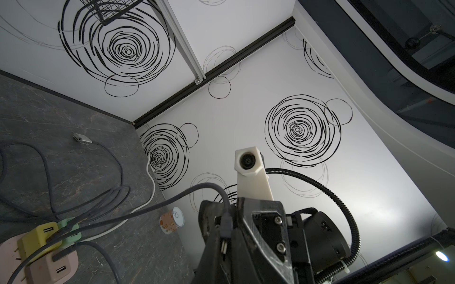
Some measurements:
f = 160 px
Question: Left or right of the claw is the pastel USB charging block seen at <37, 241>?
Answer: Left!

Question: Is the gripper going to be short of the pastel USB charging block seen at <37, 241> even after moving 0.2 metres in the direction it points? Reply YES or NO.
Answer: NO

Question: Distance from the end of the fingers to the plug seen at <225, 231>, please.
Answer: I estimate 0.004 metres.

